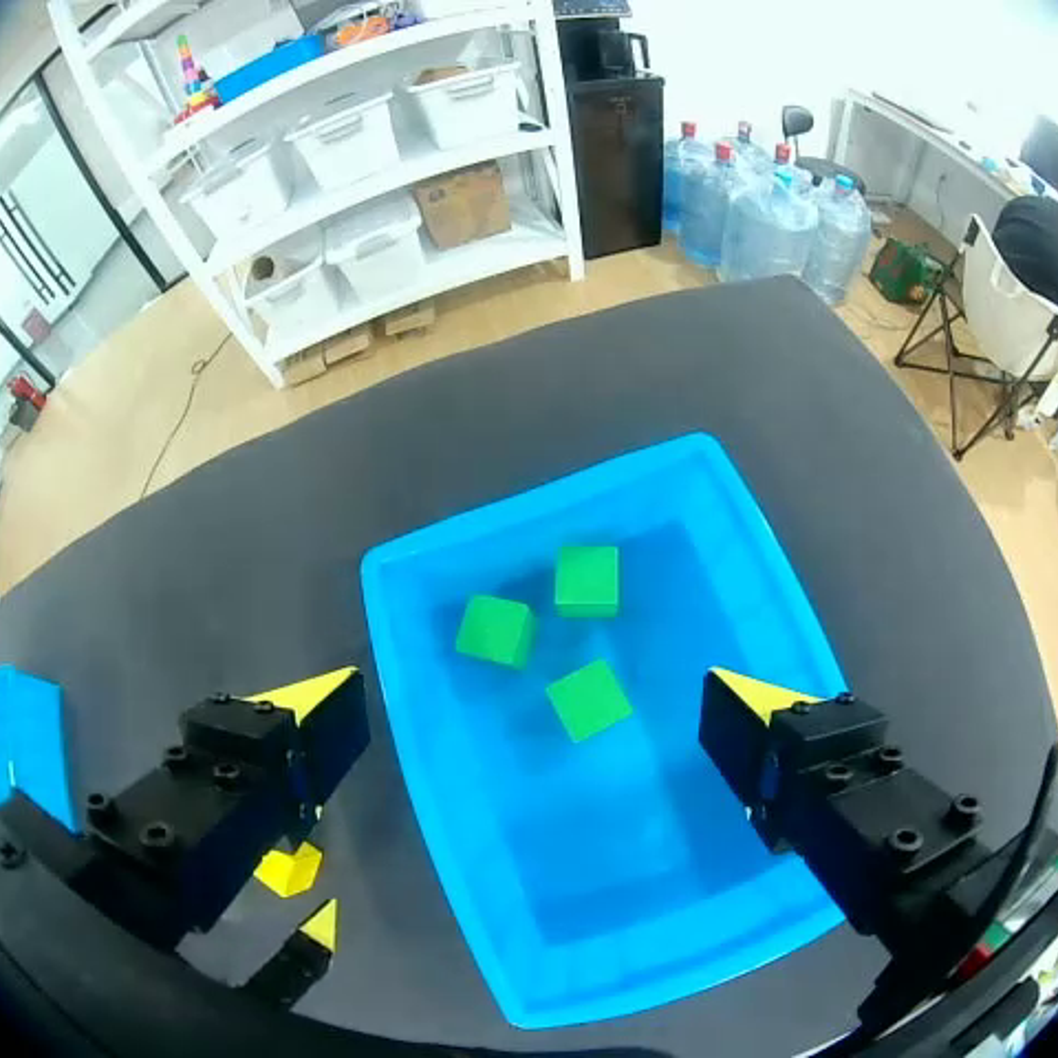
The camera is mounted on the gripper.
(1) Grasp planning: width of the green cubes at (494, 633)? Answer in centimetres. Just the number.
Solution: 3.4
(2) From where this photo was taken, how far away is the green cubes at (494, 633)? Answer in centimetres. Just the number.
Solution: 21.4
